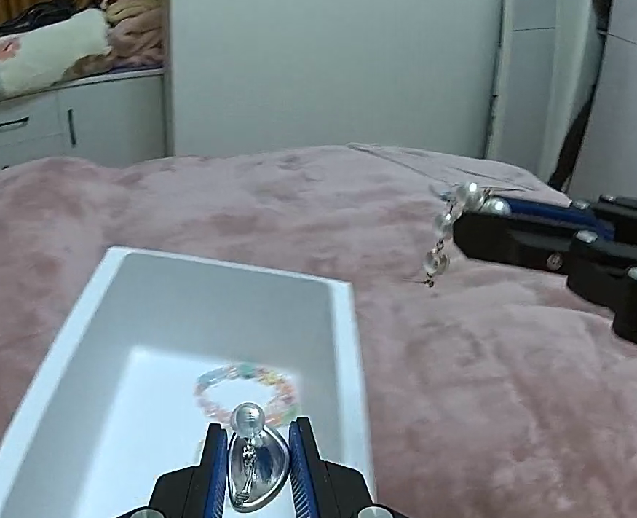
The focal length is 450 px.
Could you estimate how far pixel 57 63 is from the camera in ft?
3.87

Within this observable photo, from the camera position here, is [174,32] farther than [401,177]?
Yes

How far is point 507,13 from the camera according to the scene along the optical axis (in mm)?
1435

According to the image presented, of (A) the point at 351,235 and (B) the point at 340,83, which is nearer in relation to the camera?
(A) the point at 351,235

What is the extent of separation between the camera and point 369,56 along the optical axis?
134.5 centimetres

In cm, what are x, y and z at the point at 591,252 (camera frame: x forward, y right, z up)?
(12.0, 8.5, 0.5)

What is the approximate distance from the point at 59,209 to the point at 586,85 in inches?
85.19

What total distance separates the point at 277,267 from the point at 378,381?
0.620 feet

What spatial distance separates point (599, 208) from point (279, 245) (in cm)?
42.5

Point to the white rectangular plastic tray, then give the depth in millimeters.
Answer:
(41, 403), 186 millimeters

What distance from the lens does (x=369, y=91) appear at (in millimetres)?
1412

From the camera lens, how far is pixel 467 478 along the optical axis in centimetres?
31.5

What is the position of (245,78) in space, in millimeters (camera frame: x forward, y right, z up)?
(1210, -192, 527)

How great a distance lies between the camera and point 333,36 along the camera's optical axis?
125.4cm

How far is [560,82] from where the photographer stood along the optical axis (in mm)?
1725

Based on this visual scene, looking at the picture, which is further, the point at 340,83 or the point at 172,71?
the point at 340,83

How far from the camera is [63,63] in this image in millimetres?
1194

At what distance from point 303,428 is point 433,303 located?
41.9 cm
